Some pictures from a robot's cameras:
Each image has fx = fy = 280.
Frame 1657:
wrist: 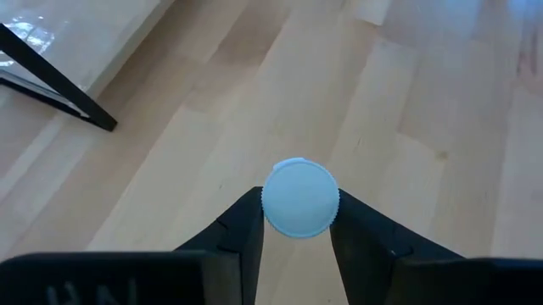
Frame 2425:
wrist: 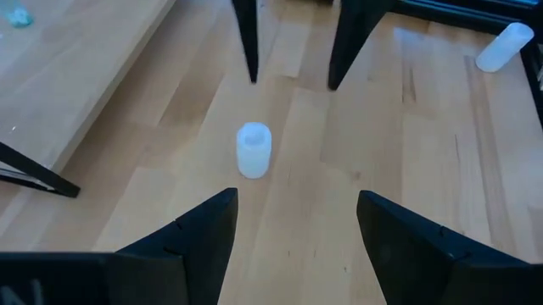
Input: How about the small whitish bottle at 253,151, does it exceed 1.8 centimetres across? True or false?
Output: true
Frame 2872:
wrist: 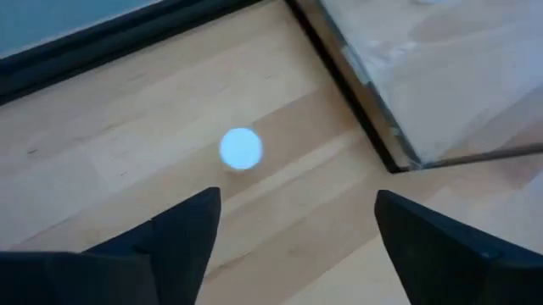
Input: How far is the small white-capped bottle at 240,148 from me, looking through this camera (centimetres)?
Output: 17.2 centimetres
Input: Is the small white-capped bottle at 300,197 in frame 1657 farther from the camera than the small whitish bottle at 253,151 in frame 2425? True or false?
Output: false
